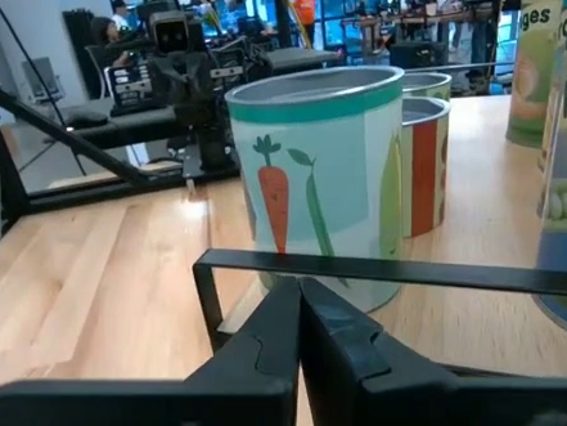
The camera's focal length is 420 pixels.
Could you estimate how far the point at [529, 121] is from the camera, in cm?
about 30.2 centimetres
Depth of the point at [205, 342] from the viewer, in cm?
about 37.5 centimetres
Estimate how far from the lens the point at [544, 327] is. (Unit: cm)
about 14.7 centimetres
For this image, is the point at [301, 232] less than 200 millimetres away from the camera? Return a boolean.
true
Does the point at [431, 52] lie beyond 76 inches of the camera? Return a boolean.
true
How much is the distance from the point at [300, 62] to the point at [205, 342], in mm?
about 913 millimetres
